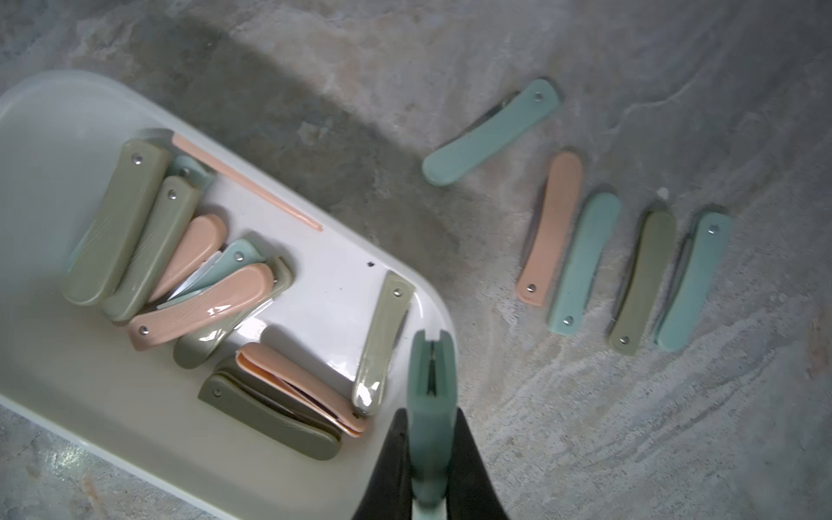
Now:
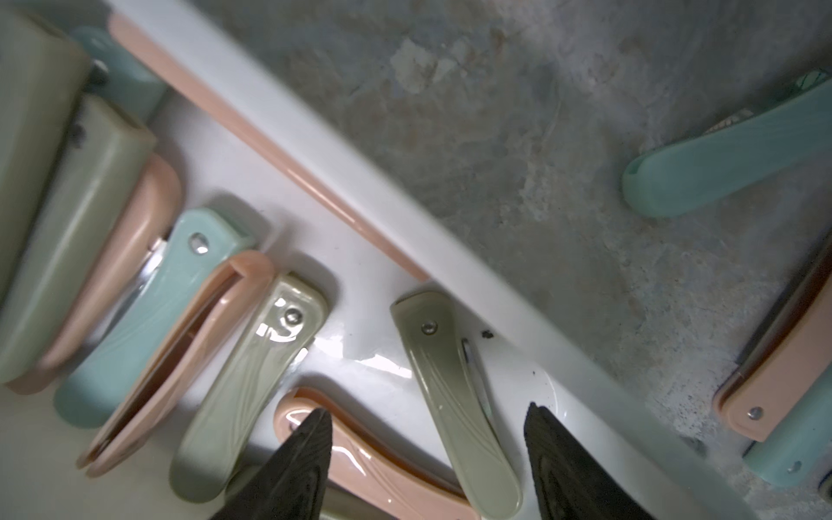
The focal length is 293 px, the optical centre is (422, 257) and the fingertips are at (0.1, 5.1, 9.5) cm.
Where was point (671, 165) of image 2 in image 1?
[439, 158]
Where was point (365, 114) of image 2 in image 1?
[288, 158]
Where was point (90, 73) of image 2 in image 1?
[178, 170]
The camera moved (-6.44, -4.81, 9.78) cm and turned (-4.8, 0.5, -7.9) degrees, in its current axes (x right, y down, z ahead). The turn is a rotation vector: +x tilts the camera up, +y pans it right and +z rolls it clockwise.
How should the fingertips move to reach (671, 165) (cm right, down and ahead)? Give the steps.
Match in image 1: (439, 158)
Lens distortion: small
Corrected for the turn = (439, 158) rotated by (4.8, -0.5, 7.9) degrees = (453, 133)
Parallax in x = 453 - 671 = -218 px
Pixels from centre = 453 - 422 = 31 px
Depth = (focal length · move right - pixels from centre · move ahead) / parallax = (293 · (-6.44) - 31 · 9.78) / (-218) = (-1886.92 - 303.18) / (-218) = -2190.1 / (-218) = 10.0 cm
Right of the camera ≈ 8.5 cm
Down from the camera ≈ -2.9 cm
Offset = (right, down, depth) - fingertips = (8.5, -2.9, 10.0) - (0.1, 5.1, 9.5) = (8.4, -8.0, 0.5) cm
Would the fingertips close on that exact spot? no
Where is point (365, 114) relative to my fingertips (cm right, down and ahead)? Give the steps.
Match in image 1: (288, 158)
Lens distortion: small
Corrected for the turn = (288, 158) rotated by (4.8, -0.5, 7.9) degrees = (297, 111)
Parallax in x = 297 - 365 = -68 px
Pixels from centre = 297 - 422 = -125 px
Depth = (focal length · move right - pixels from centre · move ahead) / parallax = (293 · (-6.44) - (-125) · 9.78) / (-68) = (-1886.92 - (-1222.5)) / (-68) = -664.42 / (-68) = 9.8 cm
Right of the camera ≈ -1.9 cm
Down from the camera ≈ -4.5 cm
Offset = (right, down, depth) - fingertips = (-1.9, -4.5, 9.8) - (0.1, 5.1, 9.5) = (-2.0, -9.6, 0.3) cm
Would the fingertips close on that exact spot? no
